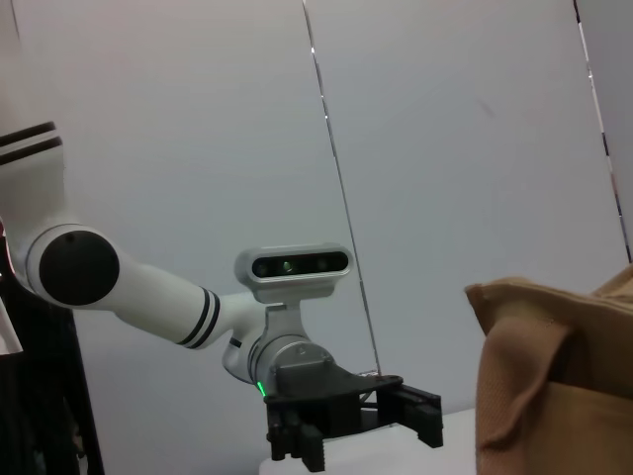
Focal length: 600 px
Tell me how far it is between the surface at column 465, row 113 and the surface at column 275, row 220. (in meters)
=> 0.319 m
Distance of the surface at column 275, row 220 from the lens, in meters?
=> 0.841 m
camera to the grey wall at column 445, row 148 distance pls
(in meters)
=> 0.872 m
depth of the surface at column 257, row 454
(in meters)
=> 0.829 m
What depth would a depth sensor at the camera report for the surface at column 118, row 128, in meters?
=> 0.819 m
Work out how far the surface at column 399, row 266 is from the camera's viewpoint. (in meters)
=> 0.856 m
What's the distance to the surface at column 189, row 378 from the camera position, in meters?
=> 0.823 m
